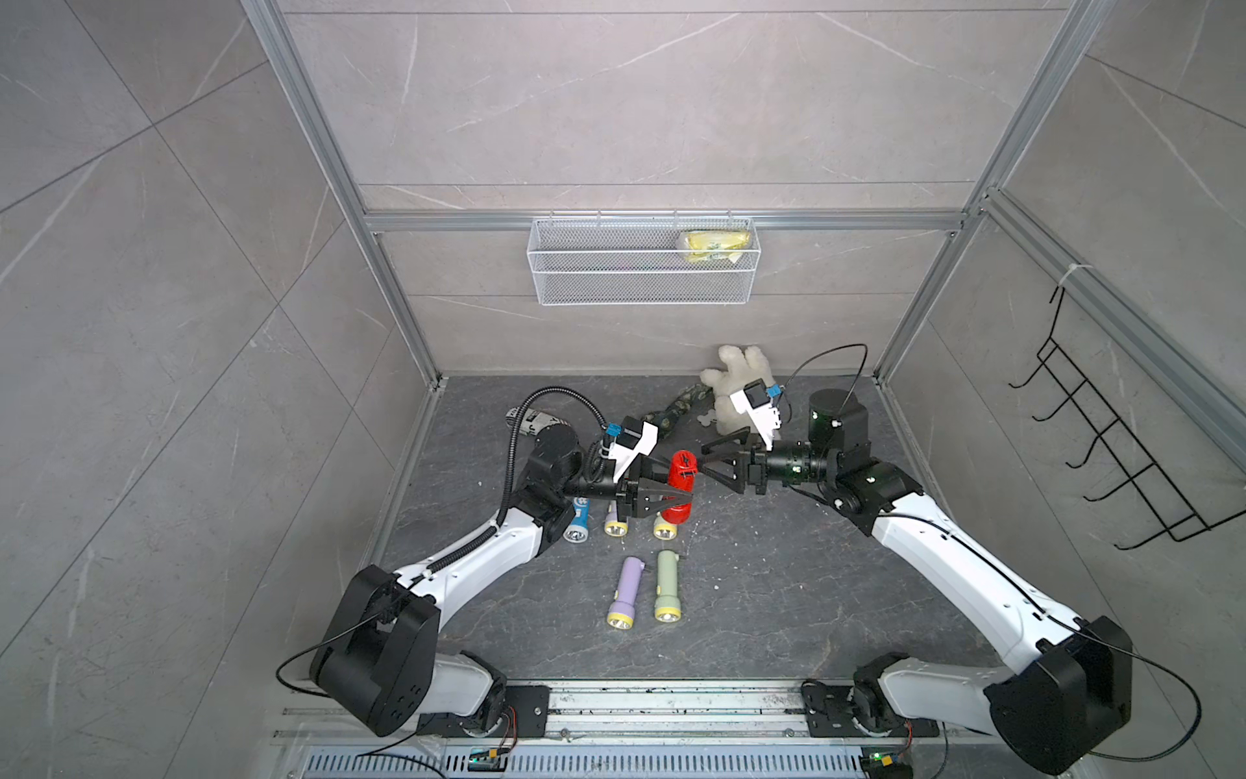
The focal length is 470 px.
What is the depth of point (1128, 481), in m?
0.654
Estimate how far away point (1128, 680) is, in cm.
41.3
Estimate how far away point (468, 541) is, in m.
0.538
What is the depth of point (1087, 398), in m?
0.724
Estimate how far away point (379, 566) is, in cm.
93.0
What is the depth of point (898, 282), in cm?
105.6
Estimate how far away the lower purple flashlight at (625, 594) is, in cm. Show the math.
True size ≈ 12.8 cm
Opposite edges: (618, 630), (632, 557)
Size in the image = √((632 - 618)² + (630 - 557)²) = 74 px
Distance = focal length × true size / size in the image = 470 × 12.8 / 74 = 81.3 cm
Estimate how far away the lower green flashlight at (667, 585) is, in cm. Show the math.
True size ≈ 12.4 cm
Opposite edges: (667, 549), (667, 621)
Size in the image = 621 - 549 = 72 px
Distance = focal length × true size / size in the image = 470 × 12.4 / 72 = 80.9 cm
